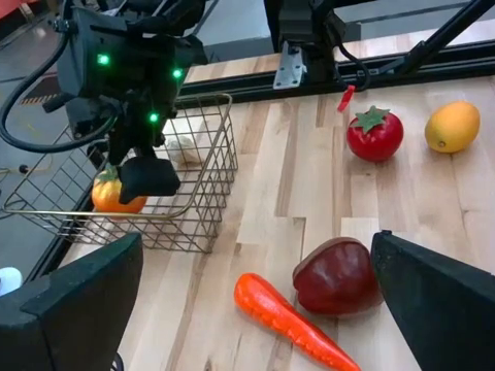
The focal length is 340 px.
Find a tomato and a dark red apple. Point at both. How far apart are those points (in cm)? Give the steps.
Tomato: pixel (375, 133), depth ≈ 42.9 cm
Dark red apple: pixel (334, 281), depth ≈ 30.4 cm
Difference in the image plane ≈ 18.2 cm
Depth difference = 42.9 - 30.4 = 12.5 cm
Total distance = √(difference in the image plane² + depth difference²) = √(18.2² + 12.5²) = 22.1 cm
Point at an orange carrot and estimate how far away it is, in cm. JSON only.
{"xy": [261, 302], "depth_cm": 34.0}
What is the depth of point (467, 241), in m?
0.356
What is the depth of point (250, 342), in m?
0.350
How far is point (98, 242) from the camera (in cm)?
50.8
